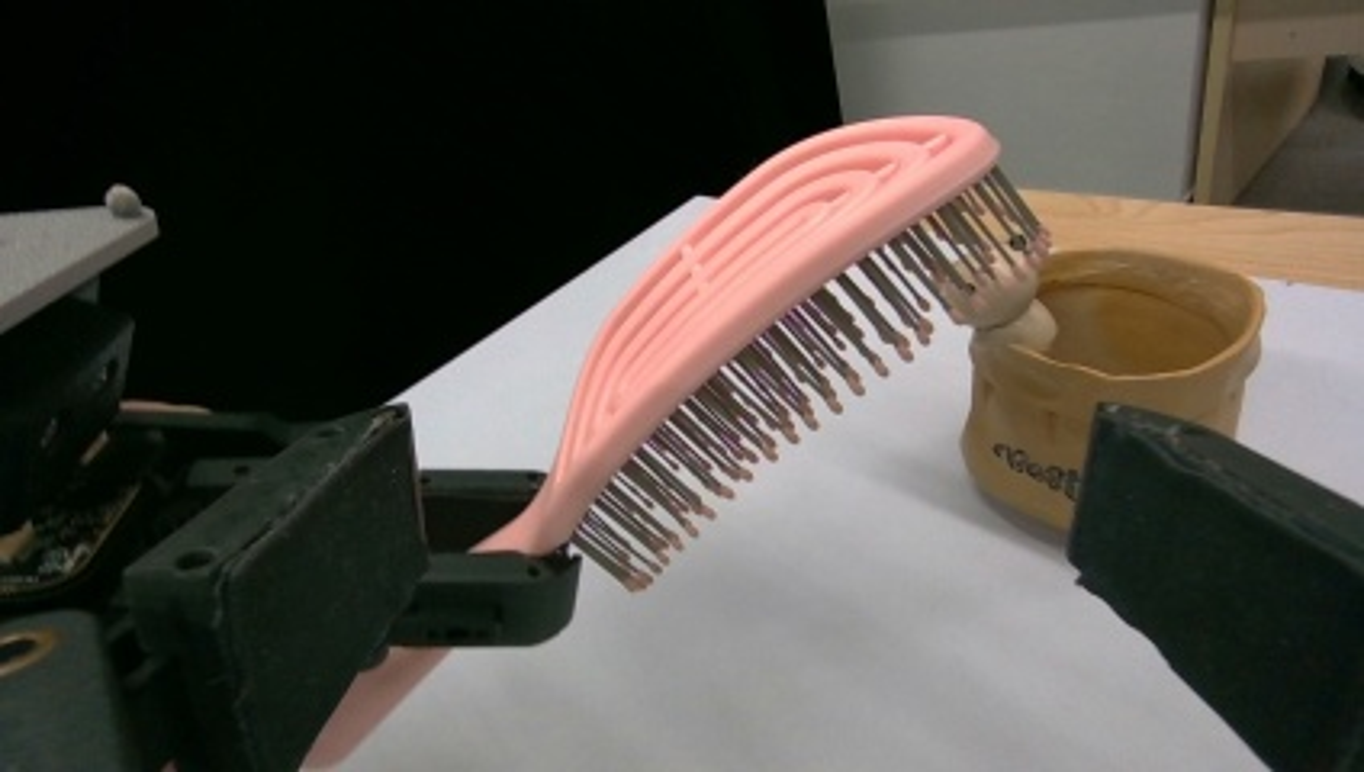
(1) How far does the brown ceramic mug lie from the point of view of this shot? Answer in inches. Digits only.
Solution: 9.2
